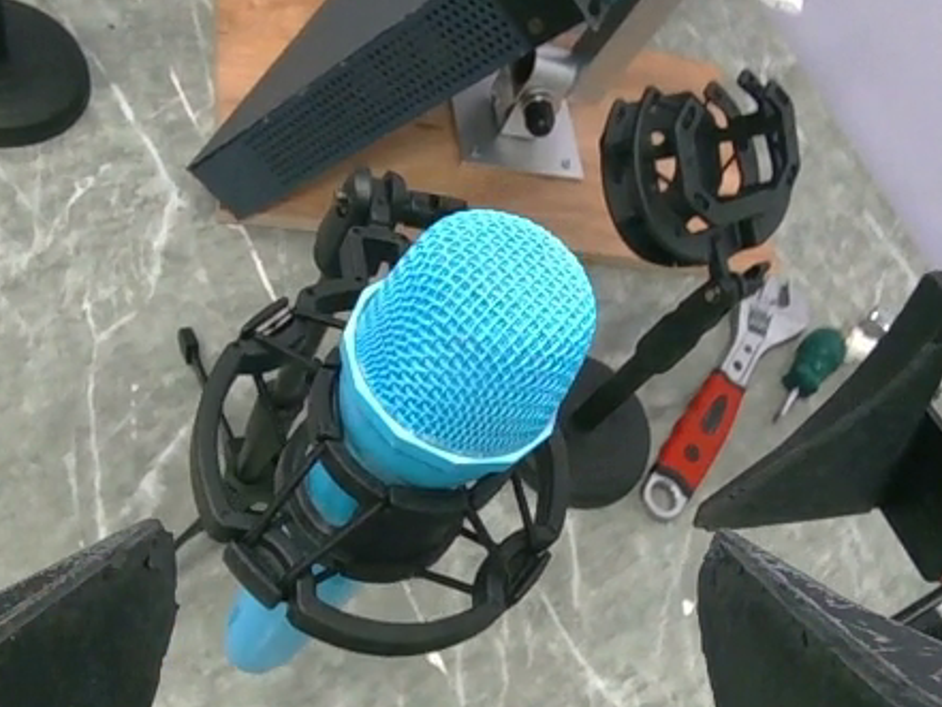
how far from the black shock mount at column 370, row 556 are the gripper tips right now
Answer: 8.0 cm.
